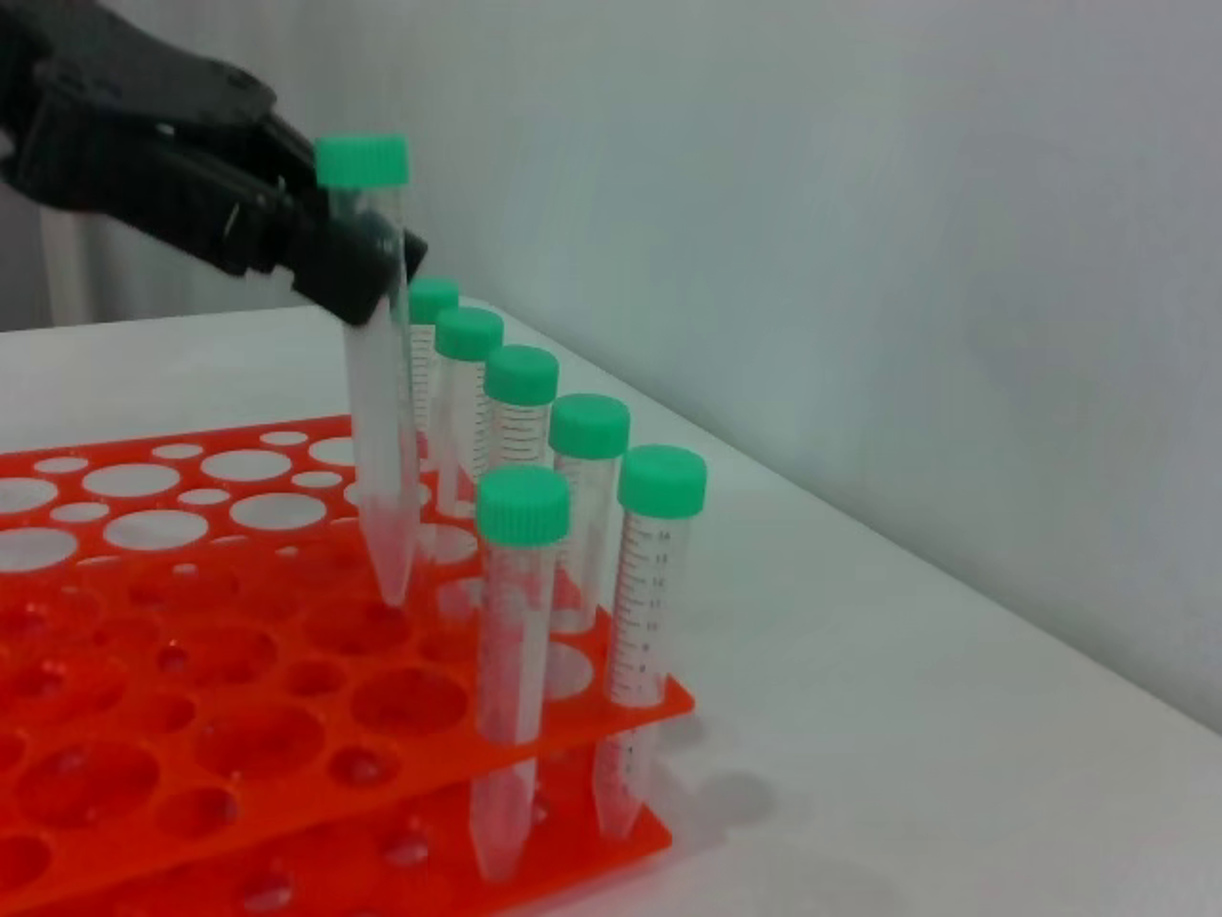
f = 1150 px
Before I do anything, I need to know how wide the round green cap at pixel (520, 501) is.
1.9 cm.
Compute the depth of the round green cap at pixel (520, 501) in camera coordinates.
23.7 cm.
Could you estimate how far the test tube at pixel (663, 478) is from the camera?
25.4 cm.
